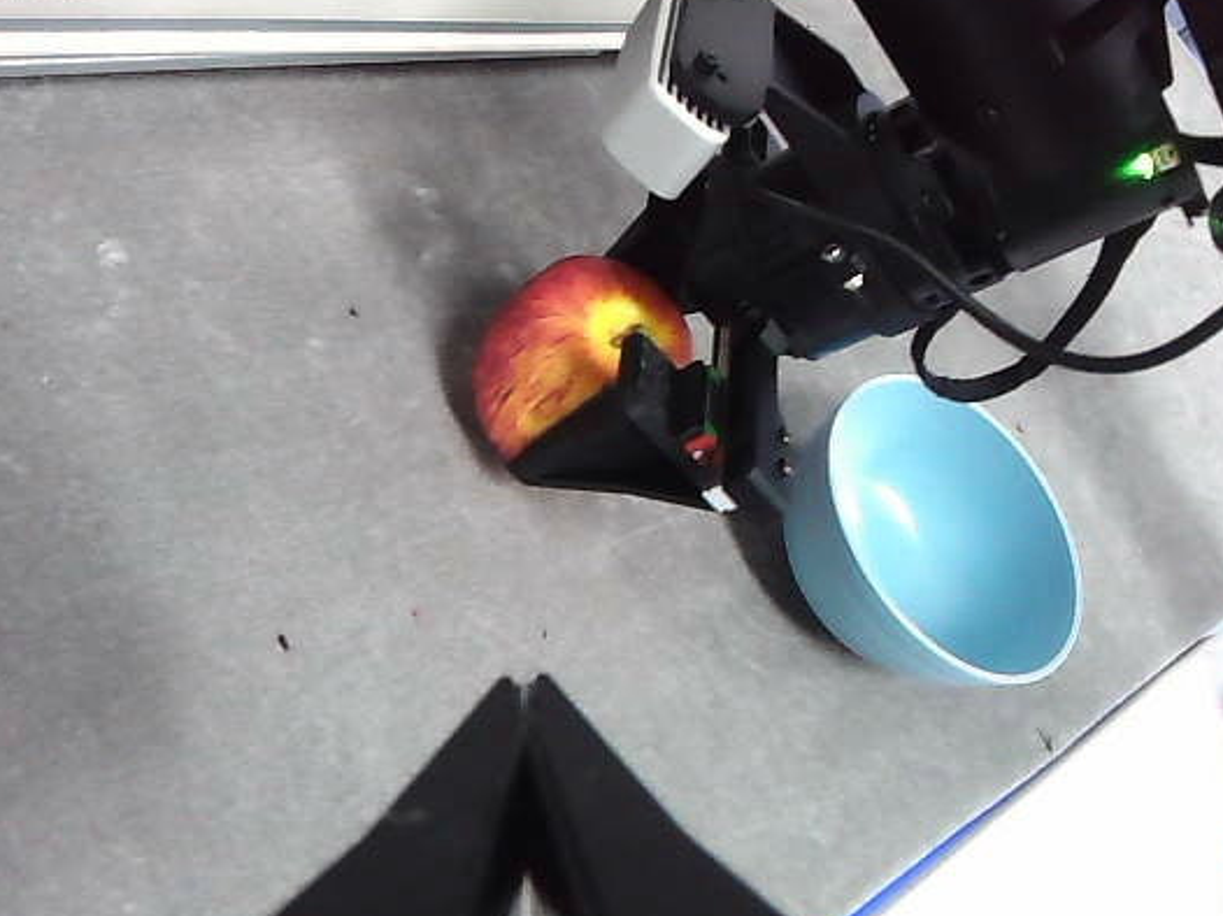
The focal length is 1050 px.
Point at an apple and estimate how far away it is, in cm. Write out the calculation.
Location: (552, 345)
Opposite edges: (474, 394), (661, 290)
Span in the image = √((661 - 474)² + (394 - 290)²) = 214 px
Physical span ≈ 7.1 cm
Depth = focal length · physical span / span in the image = 1050 · 7.1 / 214 = 34.8 cm
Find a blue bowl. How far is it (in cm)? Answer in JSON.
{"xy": [924, 531], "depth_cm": 44.3}
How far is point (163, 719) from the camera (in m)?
0.287
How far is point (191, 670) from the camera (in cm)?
29.5
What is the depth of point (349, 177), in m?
0.402
